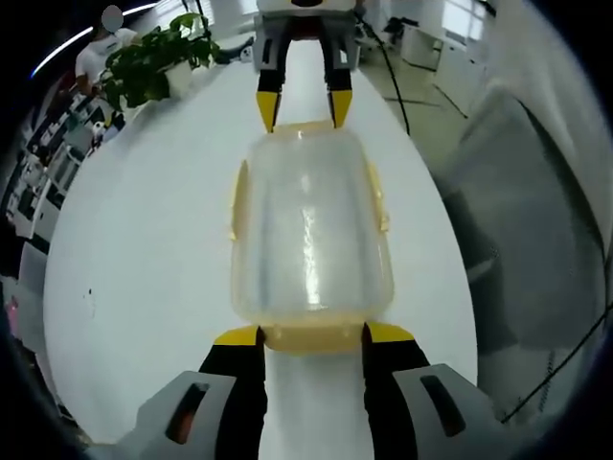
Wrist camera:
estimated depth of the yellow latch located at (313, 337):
11 cm.
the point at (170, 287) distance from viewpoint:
19 cm.
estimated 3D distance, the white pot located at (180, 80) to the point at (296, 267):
59 cm.
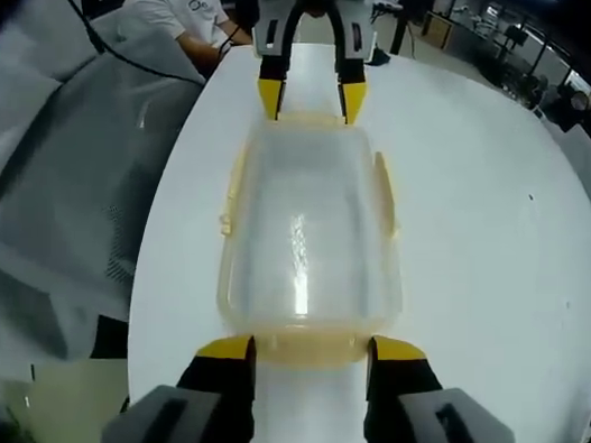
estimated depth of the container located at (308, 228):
21 cm.
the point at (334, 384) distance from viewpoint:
16 cm.
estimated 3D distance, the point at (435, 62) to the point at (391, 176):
357 cm.
